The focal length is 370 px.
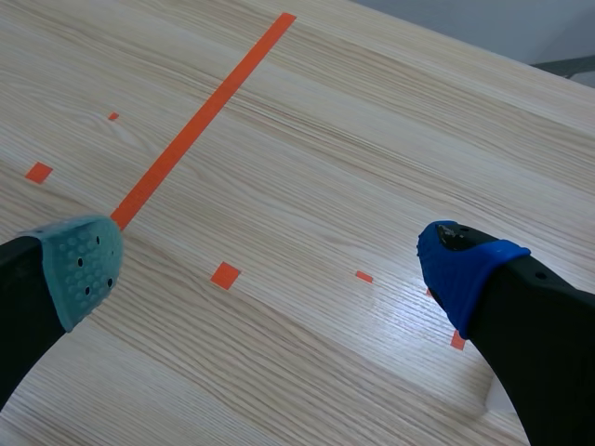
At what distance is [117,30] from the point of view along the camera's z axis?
432 mm

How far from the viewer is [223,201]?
34.3 centimetres

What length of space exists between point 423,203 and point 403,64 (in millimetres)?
184

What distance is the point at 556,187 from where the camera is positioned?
0.365 m

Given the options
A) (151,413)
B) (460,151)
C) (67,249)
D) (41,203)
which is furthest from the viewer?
(460,151)

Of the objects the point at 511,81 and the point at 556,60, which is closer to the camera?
the point at 511,81

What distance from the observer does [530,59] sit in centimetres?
132.1

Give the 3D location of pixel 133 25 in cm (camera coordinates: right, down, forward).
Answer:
(-20.6, -23.8, 43.6)

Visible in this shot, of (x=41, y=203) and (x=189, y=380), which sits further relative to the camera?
(x=41, y=203)

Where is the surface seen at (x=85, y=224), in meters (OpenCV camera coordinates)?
(-0.056, 0.001, 0.092)

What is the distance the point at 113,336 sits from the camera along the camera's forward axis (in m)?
0.289

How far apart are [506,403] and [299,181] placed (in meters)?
0.255

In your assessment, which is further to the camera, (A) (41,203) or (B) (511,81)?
(B) (511,81)

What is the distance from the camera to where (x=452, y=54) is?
43.7 cm

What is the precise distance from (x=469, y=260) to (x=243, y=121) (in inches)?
13.06

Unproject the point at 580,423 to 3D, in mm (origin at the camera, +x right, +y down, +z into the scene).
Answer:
(49, 36, 64)

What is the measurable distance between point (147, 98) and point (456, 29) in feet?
3.549

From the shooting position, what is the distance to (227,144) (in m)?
0.370

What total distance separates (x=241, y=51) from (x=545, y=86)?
14.16 inches

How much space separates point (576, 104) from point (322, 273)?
0.361 metres

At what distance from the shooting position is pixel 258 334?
295 millimetres

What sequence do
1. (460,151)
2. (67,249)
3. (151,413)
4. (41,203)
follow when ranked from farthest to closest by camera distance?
(460,151), (41,203), (151,413), (67,249)

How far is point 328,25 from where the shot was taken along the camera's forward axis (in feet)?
1.474
